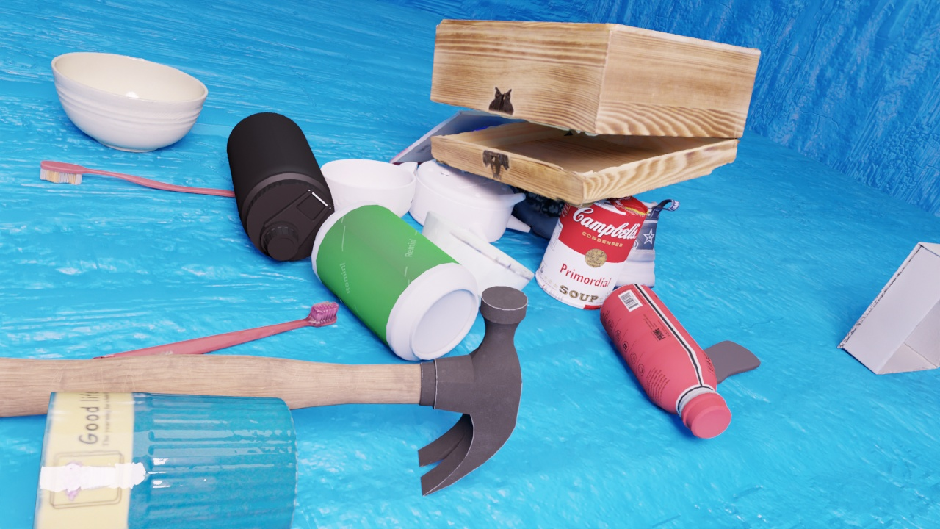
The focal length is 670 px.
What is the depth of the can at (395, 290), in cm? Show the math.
Edges: (330, 216), (460, 341)
True size across the line of sight ≈ 15.1 cm
Apparent size = √((460 - 330)² + (341 - 216)²) = 180 px
Depth = focal length · true size / apparent size = 670 · 15.1 / 180 = 56.2 cm
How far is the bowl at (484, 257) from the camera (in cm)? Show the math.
Edges: (424, 222), (523, 289)
True size across the line of sight ≈ 11.2 cm
Apparent size = √((523 - 424)² + (289 - 222)²) = 120 px
Depth = focal length · true size / apparent size = 670 · 11.2 / 120 = 62.5 cm
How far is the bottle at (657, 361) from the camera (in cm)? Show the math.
Edges: (609, 294), (724, 430)
True size across the line of sight ≈ 16.2 cm
Apparent size = √((724 - 609)² + (430 - 294)²) = 178 px
Depth = focal length · true size / apparent size = 670 · 16.2 / 178 = 61.0 cm
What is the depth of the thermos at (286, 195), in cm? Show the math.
Edges: (261, 112), (299, 259)
True size across the line of sight ≈ 14.8 cm
Apparent size = √((299 - 261)² + (259 - 112)²) = 152 px
Depth = focal length · true size / apparent size = 670 · 14.8 / 152 = 65.2 cm
